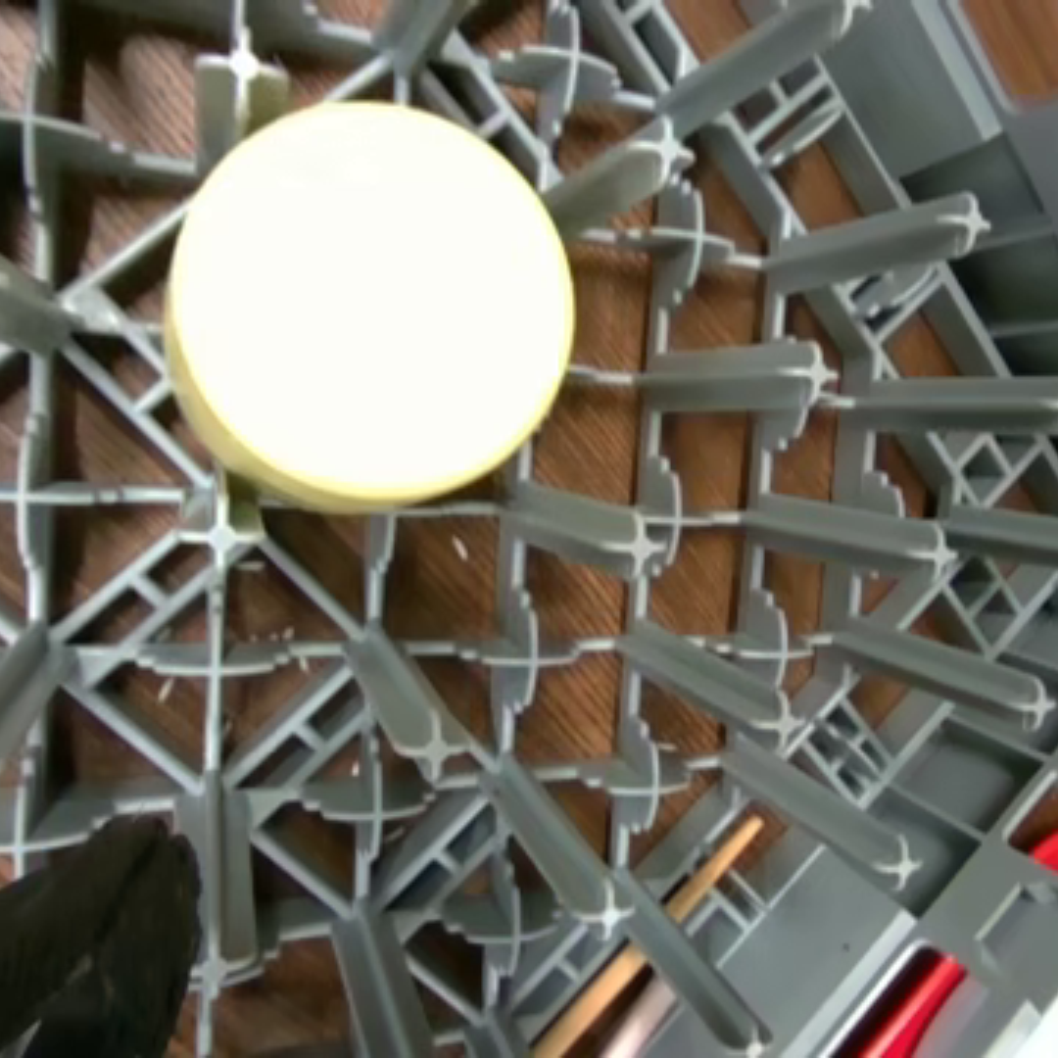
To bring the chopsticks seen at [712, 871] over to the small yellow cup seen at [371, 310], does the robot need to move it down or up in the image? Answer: up
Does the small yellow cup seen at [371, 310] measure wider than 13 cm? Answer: no
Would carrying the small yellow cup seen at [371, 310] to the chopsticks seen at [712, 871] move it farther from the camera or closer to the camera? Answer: farther
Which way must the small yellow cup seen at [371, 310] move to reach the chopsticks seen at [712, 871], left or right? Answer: right
